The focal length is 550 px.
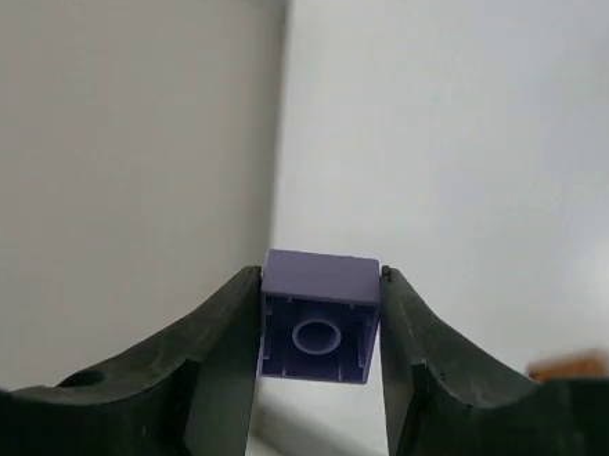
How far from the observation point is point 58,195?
2.567 ft

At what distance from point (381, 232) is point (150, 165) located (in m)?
0.406

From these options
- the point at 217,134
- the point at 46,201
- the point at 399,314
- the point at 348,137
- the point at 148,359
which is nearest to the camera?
the point at 148,359

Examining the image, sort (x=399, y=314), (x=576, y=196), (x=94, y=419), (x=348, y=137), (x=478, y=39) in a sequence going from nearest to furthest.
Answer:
(x=94, y=419) → (x=399, y=314) → (x=576, y=196) → (x=478, y=39) → (x=348, y=137)

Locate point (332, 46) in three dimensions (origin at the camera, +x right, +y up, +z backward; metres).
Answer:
(0.040, 0.256, -0.756)

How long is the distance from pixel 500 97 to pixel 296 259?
0.390 meters

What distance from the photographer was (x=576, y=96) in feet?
1.314

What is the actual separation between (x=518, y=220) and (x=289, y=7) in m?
0.668

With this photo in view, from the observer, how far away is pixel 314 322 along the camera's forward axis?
14.4 cm

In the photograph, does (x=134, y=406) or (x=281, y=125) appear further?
(x=281, y=125)

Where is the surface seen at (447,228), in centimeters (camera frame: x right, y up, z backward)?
(13.8, -0.1, -51.5)

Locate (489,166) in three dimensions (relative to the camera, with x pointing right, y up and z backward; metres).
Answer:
(0.166, 0.055, -0.475)

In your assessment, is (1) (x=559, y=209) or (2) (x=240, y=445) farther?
(1) (x=559, y=209)

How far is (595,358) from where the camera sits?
36.5cm

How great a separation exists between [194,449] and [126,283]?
774mm

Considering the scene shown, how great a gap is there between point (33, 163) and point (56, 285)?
17.1 centimetres

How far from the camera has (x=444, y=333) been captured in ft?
0.314

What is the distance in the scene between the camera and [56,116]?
78.6cm

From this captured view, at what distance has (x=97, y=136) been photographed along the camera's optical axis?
80.9cm

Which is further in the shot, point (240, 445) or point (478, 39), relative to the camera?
point (478, 39)

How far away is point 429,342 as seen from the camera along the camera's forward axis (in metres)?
0.091

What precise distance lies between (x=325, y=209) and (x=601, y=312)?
0.410 metres

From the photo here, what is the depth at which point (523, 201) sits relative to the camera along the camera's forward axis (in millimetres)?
438
